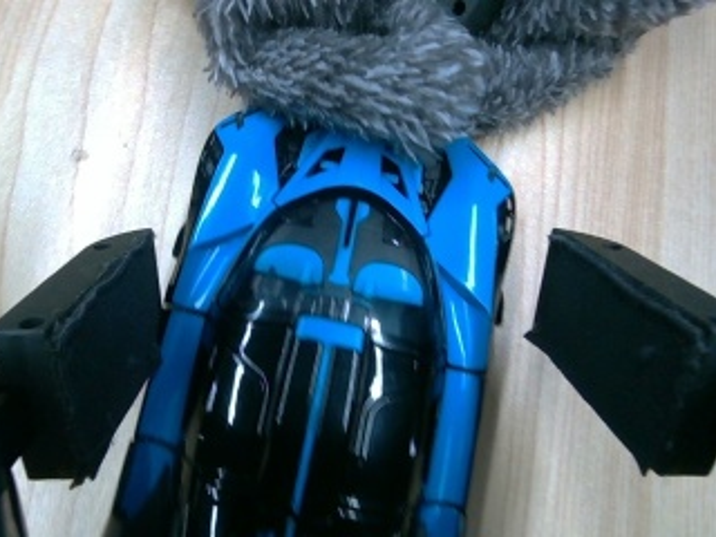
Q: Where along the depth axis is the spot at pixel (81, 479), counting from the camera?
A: 7 centimeters
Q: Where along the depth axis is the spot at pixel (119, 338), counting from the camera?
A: 7 centimeters
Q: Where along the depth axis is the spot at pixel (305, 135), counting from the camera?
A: 10 centimeters
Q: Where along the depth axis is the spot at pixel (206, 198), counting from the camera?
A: 10 centimeters
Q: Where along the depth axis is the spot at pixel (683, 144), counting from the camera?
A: 14 centimeters
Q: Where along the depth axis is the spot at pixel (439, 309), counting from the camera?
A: 10 centimeters
